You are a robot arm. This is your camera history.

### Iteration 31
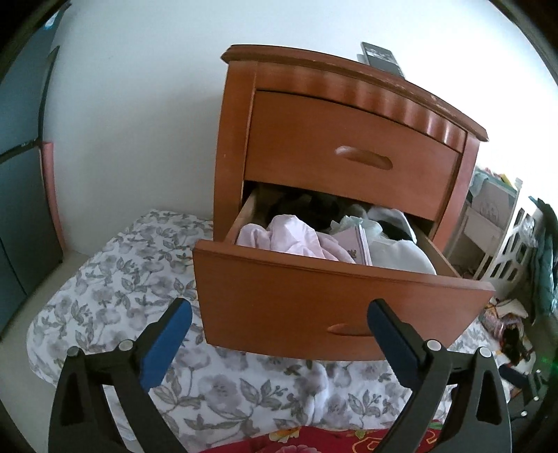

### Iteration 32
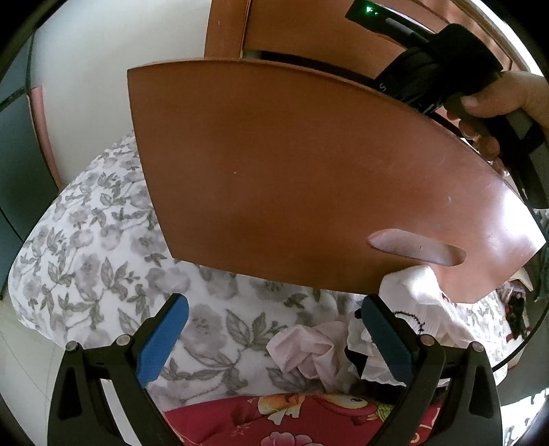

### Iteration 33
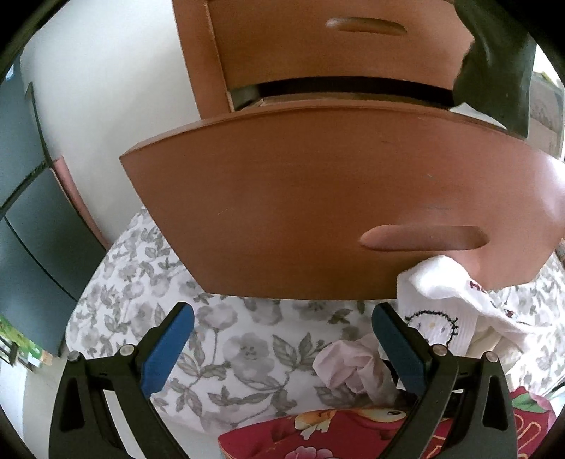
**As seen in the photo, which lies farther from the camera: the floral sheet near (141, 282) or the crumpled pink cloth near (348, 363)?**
the floral sheet

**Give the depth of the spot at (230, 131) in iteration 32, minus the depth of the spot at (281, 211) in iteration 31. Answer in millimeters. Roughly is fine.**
-278 millimeters

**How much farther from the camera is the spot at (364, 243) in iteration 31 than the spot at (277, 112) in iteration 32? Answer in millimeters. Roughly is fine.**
189 millimeters

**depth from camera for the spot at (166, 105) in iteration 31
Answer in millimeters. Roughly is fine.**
517 millimeters

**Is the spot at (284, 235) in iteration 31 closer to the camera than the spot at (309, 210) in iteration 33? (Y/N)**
N

